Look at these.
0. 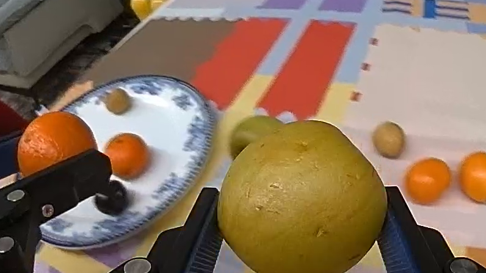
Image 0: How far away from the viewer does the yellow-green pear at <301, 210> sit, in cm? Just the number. 9.0
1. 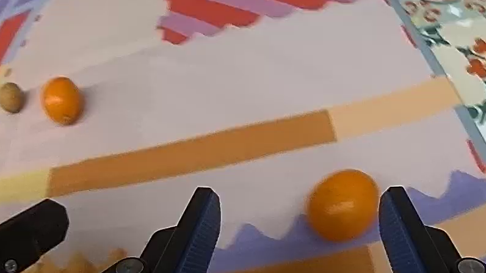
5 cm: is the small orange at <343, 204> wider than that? No.
